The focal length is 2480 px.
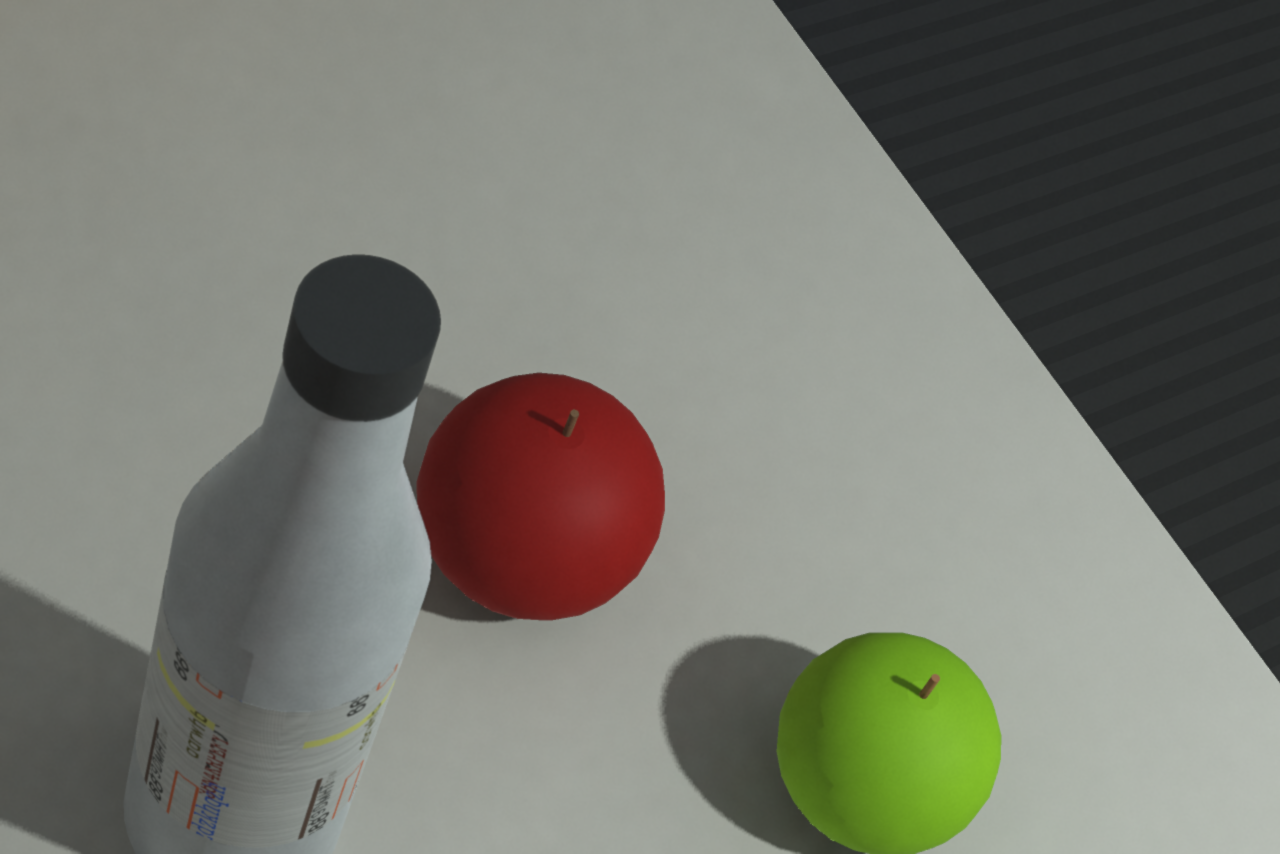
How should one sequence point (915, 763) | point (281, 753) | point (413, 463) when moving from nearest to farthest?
point (281, 753) → point (915, 763) → point (413, 463)

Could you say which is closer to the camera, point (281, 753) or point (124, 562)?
point (281, 753)

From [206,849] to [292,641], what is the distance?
0.111 metres

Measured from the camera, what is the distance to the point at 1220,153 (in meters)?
2.126

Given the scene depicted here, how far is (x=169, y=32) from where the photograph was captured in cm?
83.6

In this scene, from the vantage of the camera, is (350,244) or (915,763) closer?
(915,763)

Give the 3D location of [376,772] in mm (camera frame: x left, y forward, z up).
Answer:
(75, 701, -98)

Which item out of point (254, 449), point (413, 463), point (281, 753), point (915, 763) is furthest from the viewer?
point (413, 463)

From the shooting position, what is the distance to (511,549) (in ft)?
2.278

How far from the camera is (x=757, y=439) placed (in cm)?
80.1

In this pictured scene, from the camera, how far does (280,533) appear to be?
538mm

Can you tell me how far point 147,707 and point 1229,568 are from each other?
137.5 centimetres

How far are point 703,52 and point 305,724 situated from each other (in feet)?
1.268

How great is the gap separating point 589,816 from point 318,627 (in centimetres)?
18.1

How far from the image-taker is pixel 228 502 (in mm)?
546

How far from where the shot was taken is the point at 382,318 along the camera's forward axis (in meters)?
0.501

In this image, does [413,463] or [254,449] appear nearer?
[254,449]

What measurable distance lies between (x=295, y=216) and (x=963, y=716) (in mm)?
276

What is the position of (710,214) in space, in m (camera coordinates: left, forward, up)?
(-0.024, 0.851, 0.073)

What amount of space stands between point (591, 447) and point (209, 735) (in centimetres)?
15.5

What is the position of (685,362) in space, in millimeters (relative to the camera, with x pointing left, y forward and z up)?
(-15, 812, 21)

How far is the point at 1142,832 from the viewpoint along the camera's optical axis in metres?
0.754

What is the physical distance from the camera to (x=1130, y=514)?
0.823m
